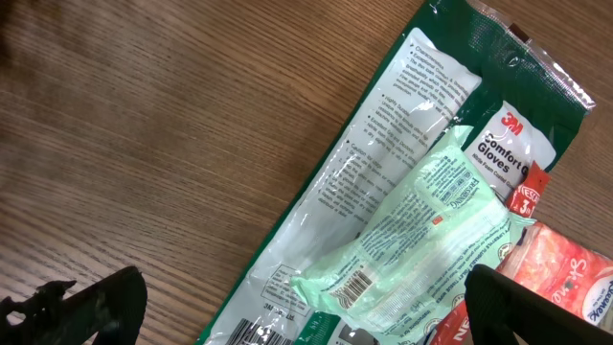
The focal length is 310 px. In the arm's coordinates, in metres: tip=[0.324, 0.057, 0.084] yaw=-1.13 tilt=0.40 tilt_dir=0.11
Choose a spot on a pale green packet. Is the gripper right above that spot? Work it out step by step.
Pale green packet: at (386, 282)
Going straight down, the gripper lands at: (284, 217)
Gap right in the image ~ 0.051 m
Gap up in the image ~ -0.027 m
Image right, in the arm's axes = (cos(yaw), sin(yaw)) = (cos(-1.13), sin(-1.13)) = (0.427, -0.904)
Image up, in the arm's axes = (-sin(yaw), cos(yaw)) = (0.904, 0.427)
Move = gap right * image right + gap up * image up = 0.051 * (0.427, -0.904) + (-0.027) * (0.904, 0.427) = (-0.003, -0.058) m
New position = tip + move = (0.324, 0.057) + (-0.003, -0.058) = (0.321, -0.001) m
Length of the move = sqrt((-0.003)**2 + (-0.058)**2) = 0.058 m
Lined up (within 0.02 m)? 0.058 >= 0.02, so no
